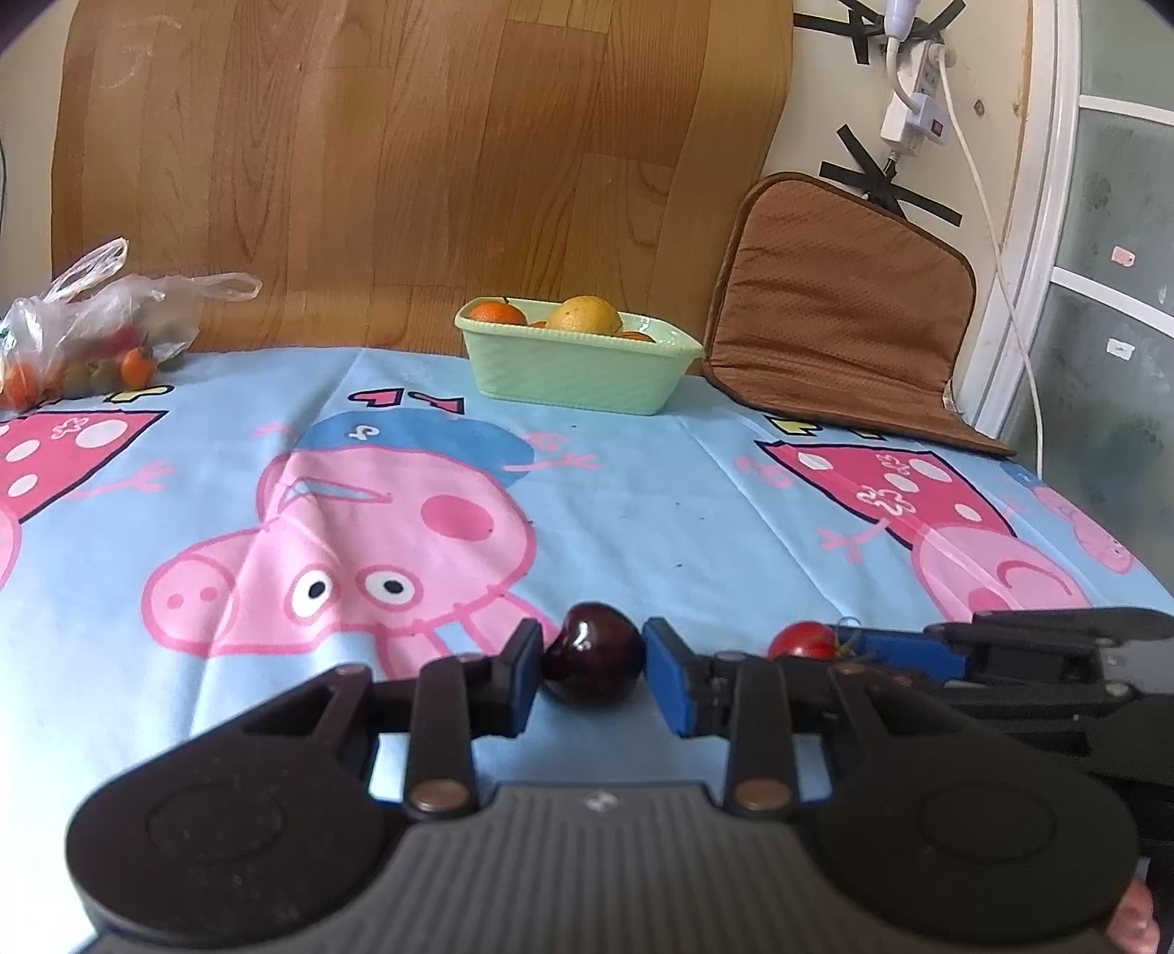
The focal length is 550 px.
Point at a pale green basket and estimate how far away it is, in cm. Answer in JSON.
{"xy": [573, 368], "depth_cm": 34.8}
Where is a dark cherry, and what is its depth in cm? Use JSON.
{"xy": [595, 654], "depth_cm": 14.3}
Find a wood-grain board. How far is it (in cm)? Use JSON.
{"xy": [412, 162], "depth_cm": 38.7}
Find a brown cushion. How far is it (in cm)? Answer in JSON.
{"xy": [837, 309], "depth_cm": 53.6}
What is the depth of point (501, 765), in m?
0.132
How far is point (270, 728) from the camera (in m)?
0.070
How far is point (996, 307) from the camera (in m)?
0.578
